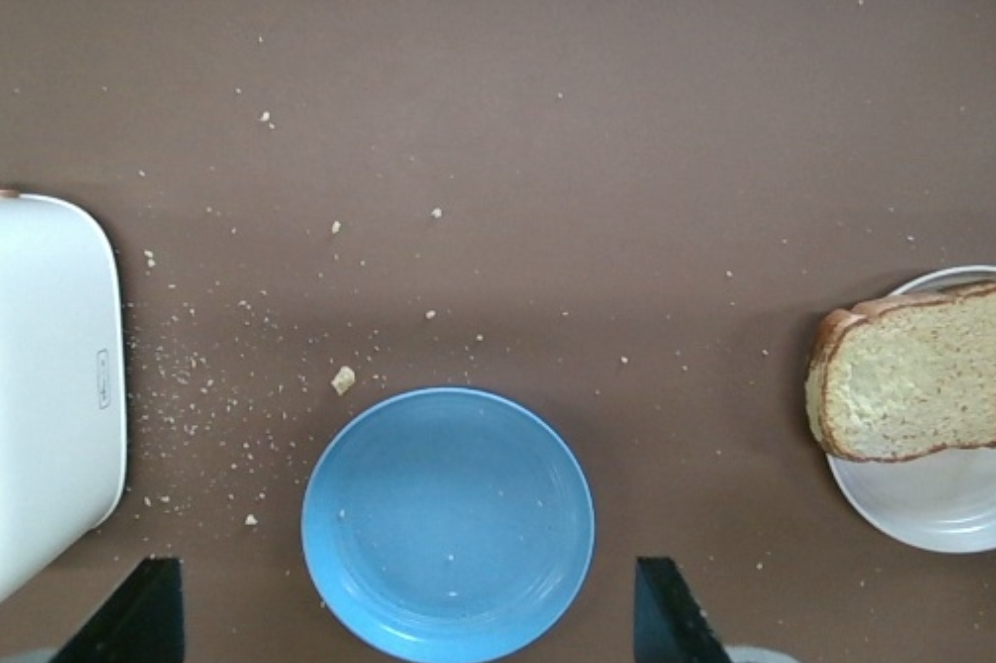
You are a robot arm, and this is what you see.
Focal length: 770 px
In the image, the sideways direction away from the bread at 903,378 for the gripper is left.
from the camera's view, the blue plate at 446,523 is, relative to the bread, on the left.
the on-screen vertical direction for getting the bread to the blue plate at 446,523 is down
